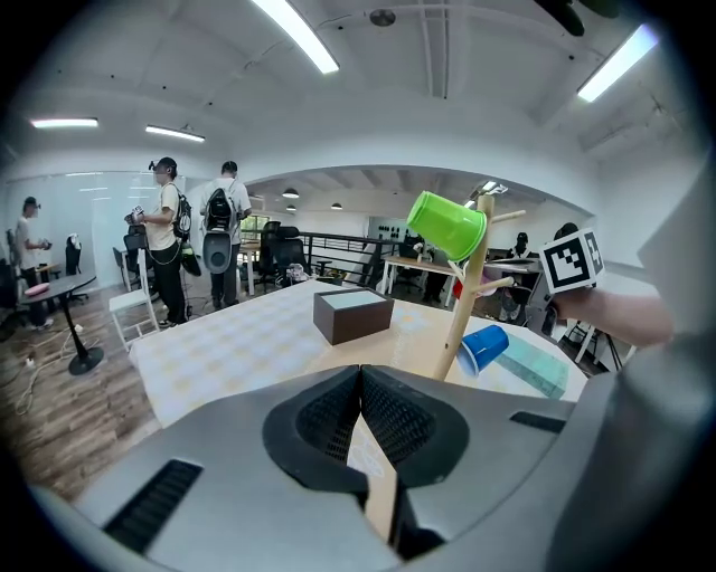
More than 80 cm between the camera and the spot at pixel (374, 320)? no
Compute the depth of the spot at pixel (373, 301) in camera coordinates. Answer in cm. 46.3 cm
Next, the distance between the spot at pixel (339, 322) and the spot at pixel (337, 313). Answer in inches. 1.0 in
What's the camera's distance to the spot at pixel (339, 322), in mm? 389 mm
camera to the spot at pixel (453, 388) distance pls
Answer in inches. 2.7 in
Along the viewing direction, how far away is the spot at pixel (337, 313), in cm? 37.9 cm
